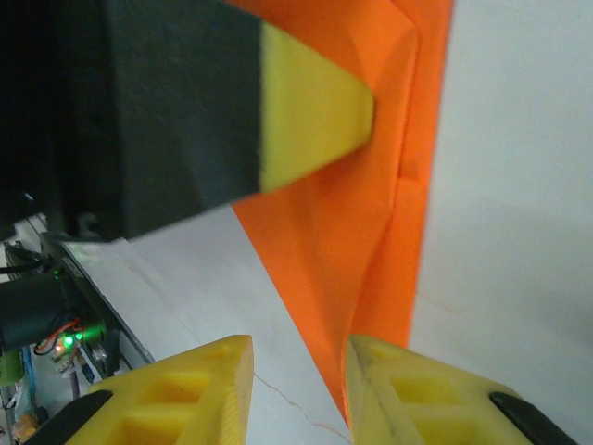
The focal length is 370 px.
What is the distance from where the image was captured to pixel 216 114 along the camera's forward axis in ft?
0.25

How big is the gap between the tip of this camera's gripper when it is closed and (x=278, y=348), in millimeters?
62

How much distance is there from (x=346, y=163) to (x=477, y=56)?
4.3 centimetres

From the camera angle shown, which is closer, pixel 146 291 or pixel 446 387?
pixel 446 387

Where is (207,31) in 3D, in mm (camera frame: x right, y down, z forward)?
(-17, -37, 70)

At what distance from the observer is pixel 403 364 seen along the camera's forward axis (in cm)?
7.4

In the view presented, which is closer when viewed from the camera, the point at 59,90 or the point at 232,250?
the point at 59,90

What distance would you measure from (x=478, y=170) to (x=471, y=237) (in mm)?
17

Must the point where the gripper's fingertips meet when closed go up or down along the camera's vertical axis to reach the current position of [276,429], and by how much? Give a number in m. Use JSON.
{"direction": "down", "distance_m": 0.060}

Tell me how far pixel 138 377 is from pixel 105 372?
0.31 meters

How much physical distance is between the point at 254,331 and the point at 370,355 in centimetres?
9.4

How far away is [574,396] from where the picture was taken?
0.264 ft

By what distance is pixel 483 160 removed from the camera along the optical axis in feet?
0.28

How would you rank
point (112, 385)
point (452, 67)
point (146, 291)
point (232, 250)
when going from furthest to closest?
1. point (146, 291)
2. point (232, 250)
3. point (452, 67)
4. point (112, 385)

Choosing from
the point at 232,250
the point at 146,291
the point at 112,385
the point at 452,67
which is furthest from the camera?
the point at 146,291

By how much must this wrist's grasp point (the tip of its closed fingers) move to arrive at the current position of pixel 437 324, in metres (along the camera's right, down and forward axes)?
(0.038, -0.005, 0.007)

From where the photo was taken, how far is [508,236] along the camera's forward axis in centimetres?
8.5

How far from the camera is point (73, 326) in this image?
0.34 m

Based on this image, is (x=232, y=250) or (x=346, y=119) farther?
(x=232, y=250)

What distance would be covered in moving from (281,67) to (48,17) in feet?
0.16

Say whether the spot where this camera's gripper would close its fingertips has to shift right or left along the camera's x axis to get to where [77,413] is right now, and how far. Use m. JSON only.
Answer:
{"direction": "left", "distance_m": 0.036}

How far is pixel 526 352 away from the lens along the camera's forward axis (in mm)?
86

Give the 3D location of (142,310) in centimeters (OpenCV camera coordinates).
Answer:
(-10.7, 6.1, 25.3)

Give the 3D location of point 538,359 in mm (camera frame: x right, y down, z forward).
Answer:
(57, 32, 84)

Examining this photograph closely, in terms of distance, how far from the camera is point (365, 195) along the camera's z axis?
0.11 m

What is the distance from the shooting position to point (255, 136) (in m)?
0.08

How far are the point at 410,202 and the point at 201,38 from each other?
0.07 metres
